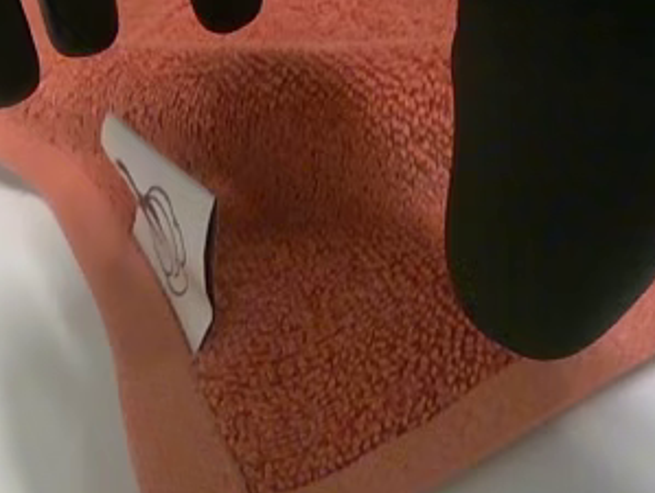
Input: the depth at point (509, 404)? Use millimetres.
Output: 136 mm.
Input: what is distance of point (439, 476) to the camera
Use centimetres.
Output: 13.1 cm.
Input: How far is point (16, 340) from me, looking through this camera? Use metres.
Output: 0.202 m.
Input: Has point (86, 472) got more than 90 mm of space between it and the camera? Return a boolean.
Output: True
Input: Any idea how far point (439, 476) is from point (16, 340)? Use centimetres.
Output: 11.7 cm.
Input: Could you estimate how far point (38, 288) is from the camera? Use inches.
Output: 8.4 in.
